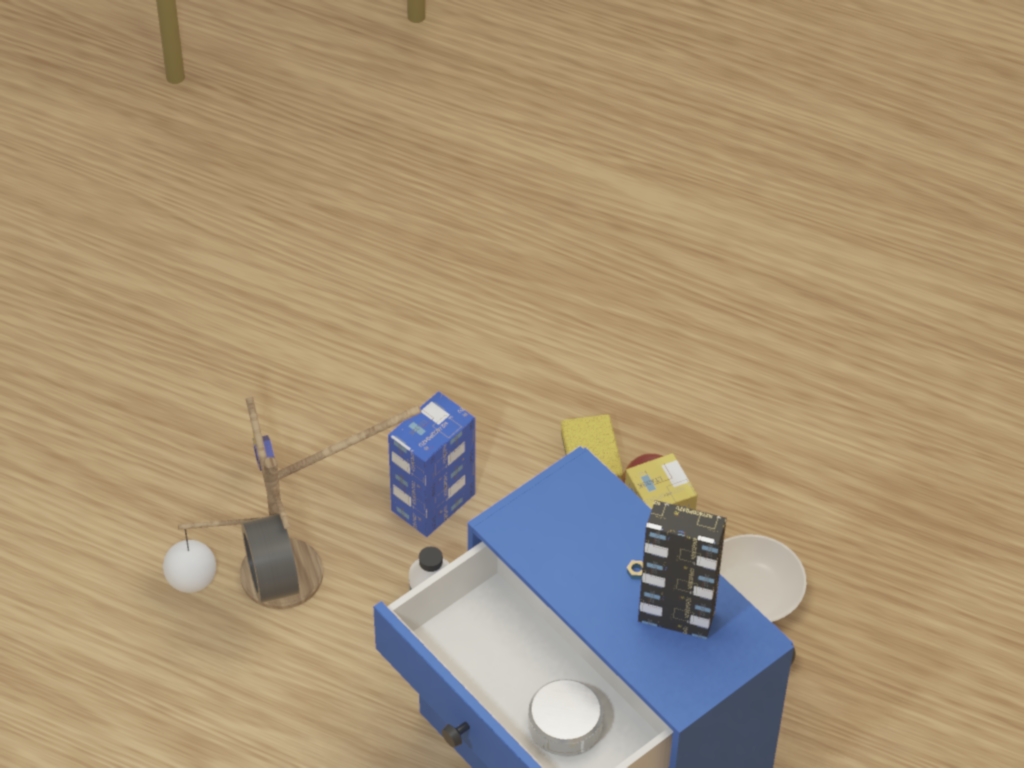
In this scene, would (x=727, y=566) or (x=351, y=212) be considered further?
(x=351, y=212)

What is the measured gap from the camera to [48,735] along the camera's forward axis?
10.925ft

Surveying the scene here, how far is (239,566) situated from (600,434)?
510 millimetres

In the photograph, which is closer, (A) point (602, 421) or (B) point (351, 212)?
(A) point (602, 421)

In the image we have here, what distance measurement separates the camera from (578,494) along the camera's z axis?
3.166 m

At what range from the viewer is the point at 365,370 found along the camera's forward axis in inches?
145.16

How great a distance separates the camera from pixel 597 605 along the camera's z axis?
10.074ft

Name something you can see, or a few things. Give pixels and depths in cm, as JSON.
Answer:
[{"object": "box", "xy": [432, 464], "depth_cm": 340.7}]

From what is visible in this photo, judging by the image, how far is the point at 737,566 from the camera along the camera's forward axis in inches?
137.31

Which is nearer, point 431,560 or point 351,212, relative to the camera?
point 431,560

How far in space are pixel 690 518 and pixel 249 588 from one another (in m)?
0.759

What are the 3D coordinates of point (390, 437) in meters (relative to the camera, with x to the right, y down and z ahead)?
(-0.154, 0.068, 3.411)

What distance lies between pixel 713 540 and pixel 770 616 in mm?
561

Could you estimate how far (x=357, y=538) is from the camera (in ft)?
11.534

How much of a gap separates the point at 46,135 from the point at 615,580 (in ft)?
4.307

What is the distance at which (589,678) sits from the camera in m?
3.129

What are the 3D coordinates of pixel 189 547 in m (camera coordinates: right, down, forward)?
(-0.404, 0.205, 3.384)

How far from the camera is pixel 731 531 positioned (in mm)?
3528
